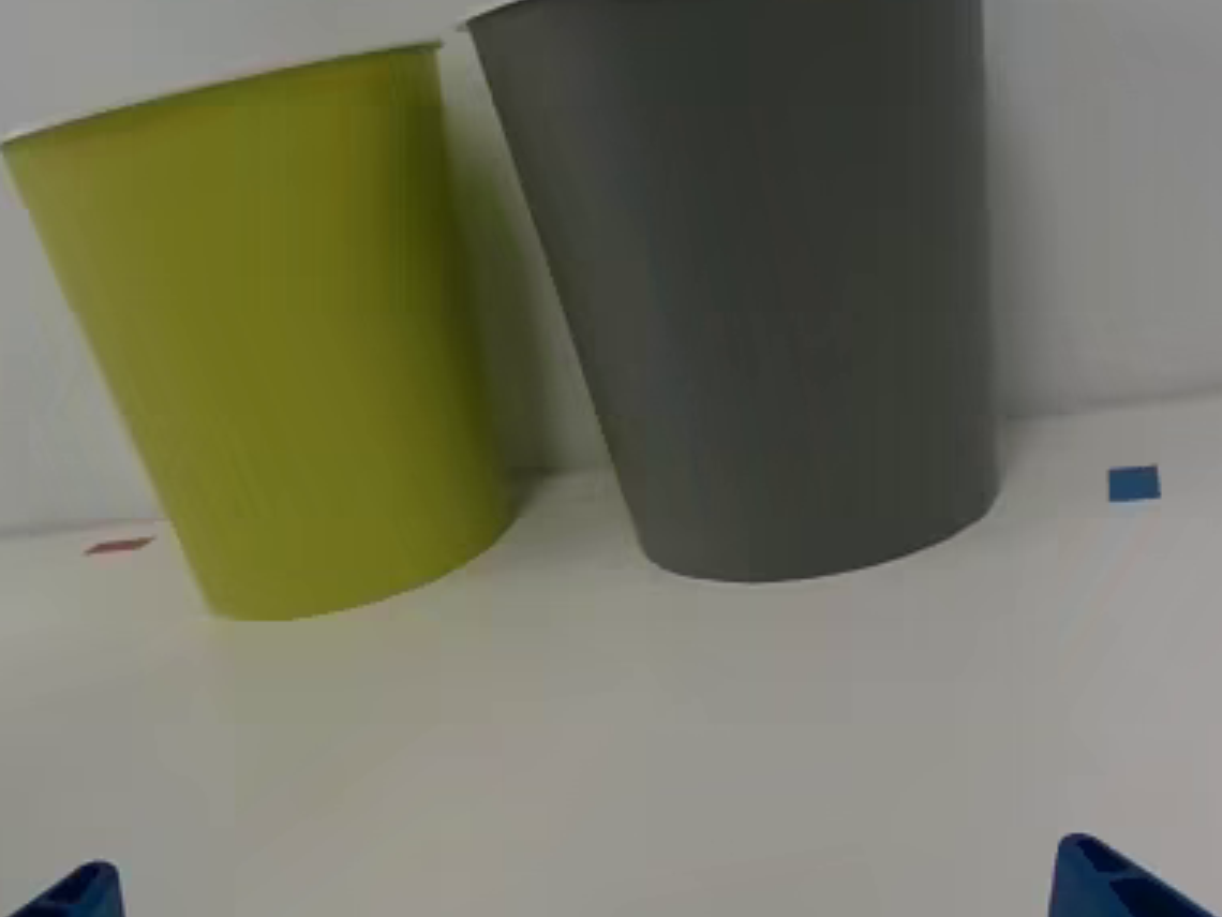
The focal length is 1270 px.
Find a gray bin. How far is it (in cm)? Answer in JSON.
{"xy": [763, 230], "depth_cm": 43.5}
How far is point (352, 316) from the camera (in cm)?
53.2
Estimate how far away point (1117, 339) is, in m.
0.590
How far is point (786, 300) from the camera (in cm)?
44.6
